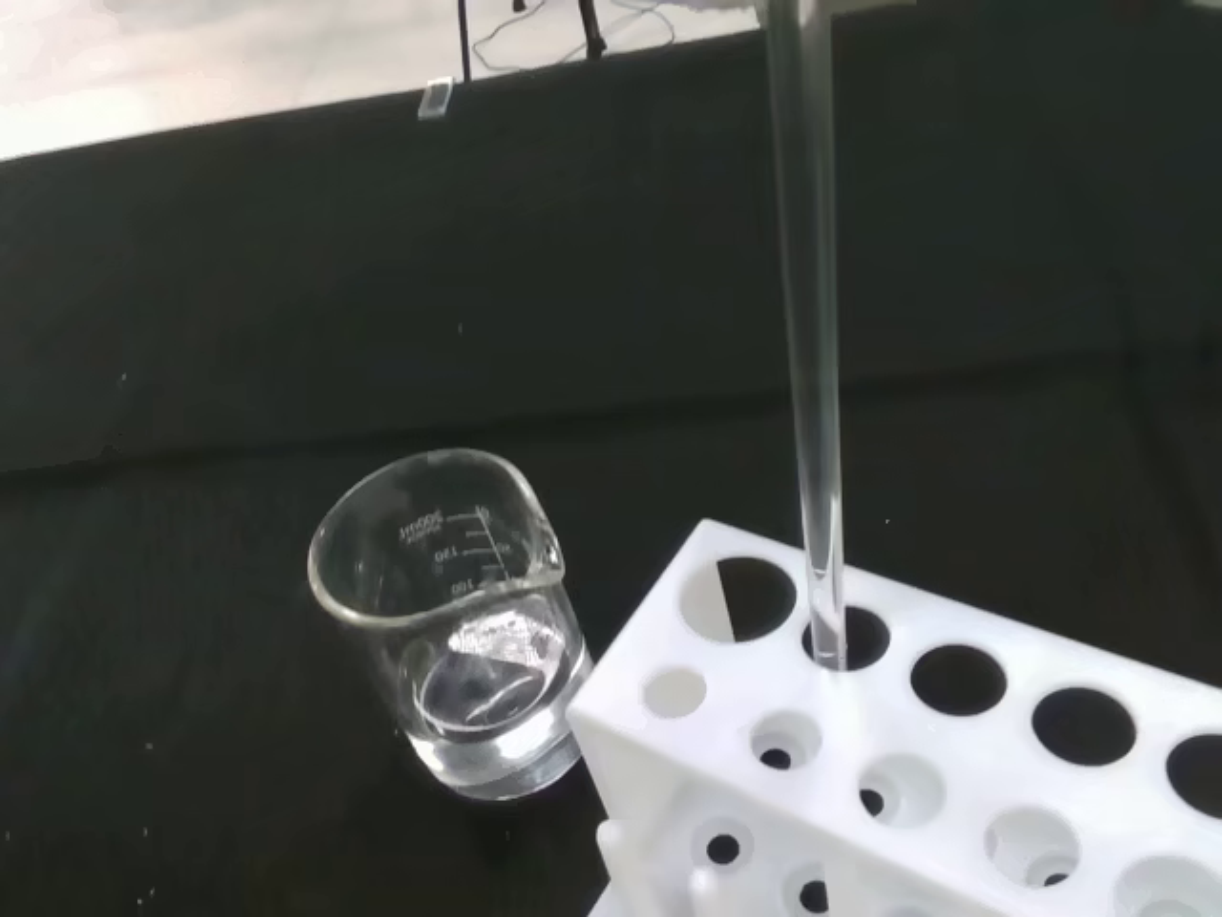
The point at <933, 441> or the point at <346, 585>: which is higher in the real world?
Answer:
Of the point at <933, 441> and the point at <346, 585>, the point at <346, 585> is higher.
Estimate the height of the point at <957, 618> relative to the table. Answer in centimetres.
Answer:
Measured up from the table, the point at <957, 618> is at 8.9cm.
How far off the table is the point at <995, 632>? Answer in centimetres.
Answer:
Measured up from the table, the point at <995, 632> is at 8.9cm.
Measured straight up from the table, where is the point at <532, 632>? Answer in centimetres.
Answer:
Relative to the table, the height of the point at <532, 632> is 6.4cm.
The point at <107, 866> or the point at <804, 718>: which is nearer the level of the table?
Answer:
Of the point at <107, 866> and the point at <804, 718>, the point at <107, 866> is lower.
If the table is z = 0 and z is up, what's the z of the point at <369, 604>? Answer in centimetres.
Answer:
Measured up from the table, the point at <369, 604> is at 7.0cm.
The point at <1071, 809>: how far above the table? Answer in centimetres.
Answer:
The point at <1071, 809> is 8.8cm above the table.
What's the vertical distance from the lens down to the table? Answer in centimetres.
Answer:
The camera is 32.9cm above the table.
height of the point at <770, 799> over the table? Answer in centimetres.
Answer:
The point at <770, 799> is 8.7cm above the table.
